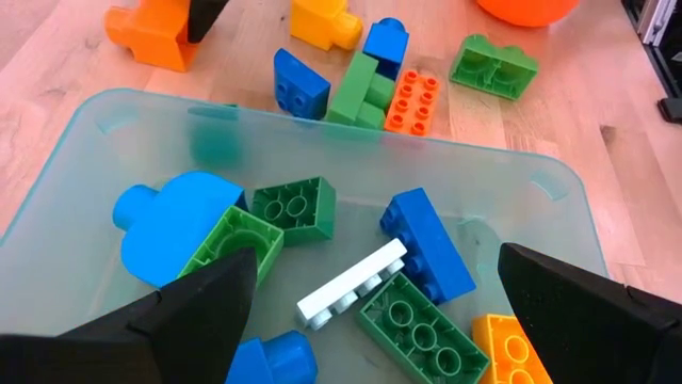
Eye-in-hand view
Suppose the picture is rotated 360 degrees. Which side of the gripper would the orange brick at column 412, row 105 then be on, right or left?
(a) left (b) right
(b) right
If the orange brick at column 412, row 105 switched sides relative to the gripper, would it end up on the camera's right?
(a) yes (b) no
(b) no
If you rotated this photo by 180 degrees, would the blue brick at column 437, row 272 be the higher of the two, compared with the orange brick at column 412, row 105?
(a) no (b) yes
(b) yes
